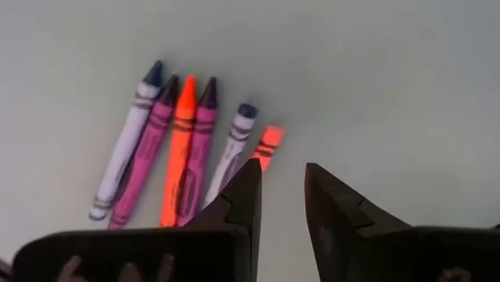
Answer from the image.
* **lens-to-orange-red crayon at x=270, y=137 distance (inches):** 5
